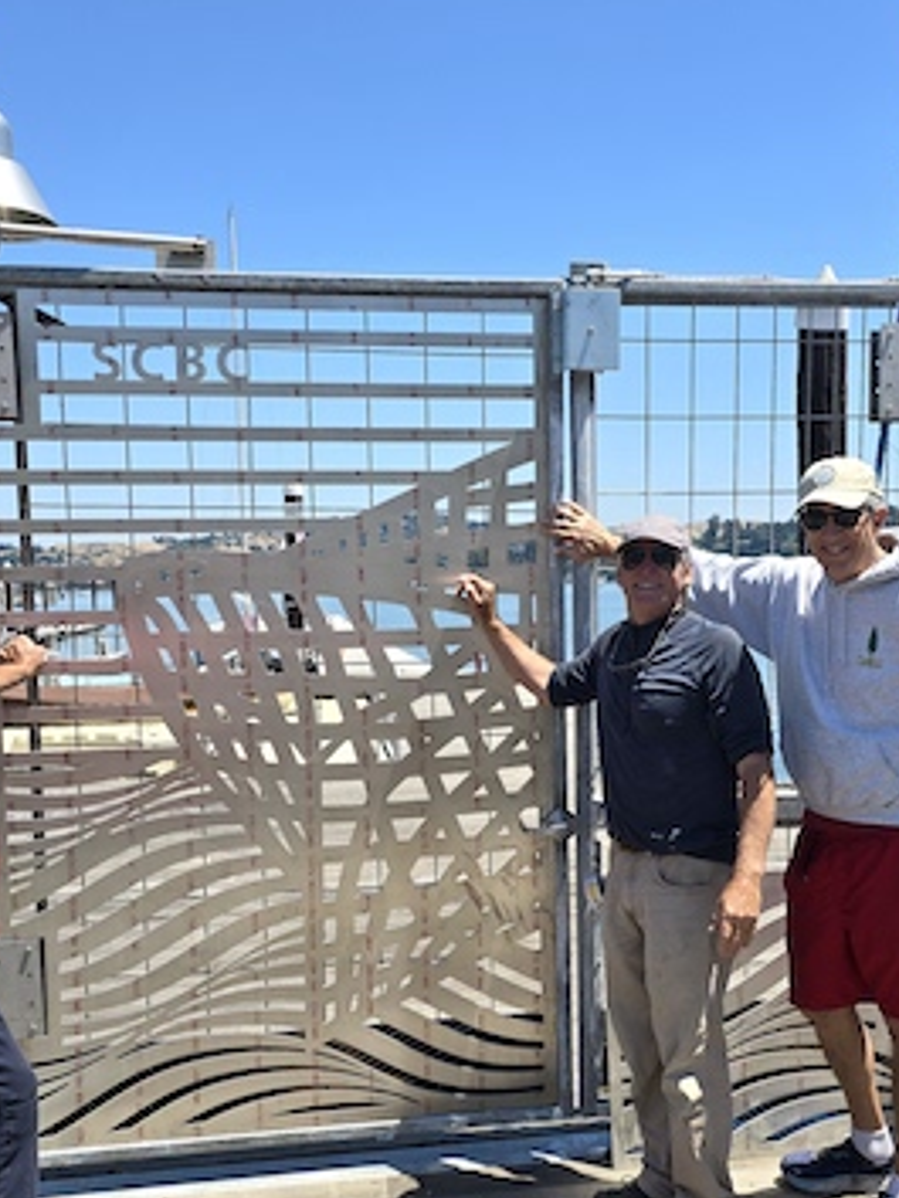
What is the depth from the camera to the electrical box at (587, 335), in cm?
318.0
